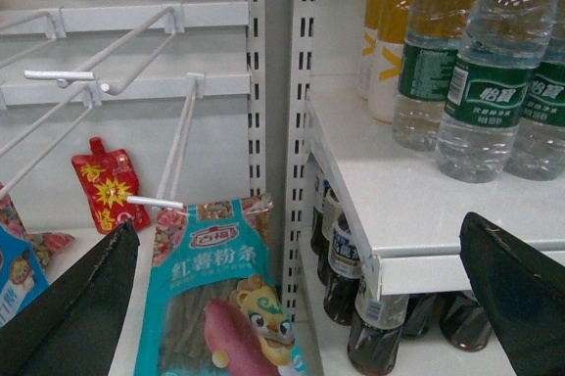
hand lateral shift for the teal snack bag at (x=217, y=321) = 5.7 centimetres left.
side shift to align with the green wrap label at (x=485, y=94) = 18.5 centimetres right.
the teal snack bag at (x=217, y=321) up/down offset (gripper frame) = 33.7 centimetres down.
the carried bottle at (x=507, y=32) distance from fingertips = 30.9 centimetres.
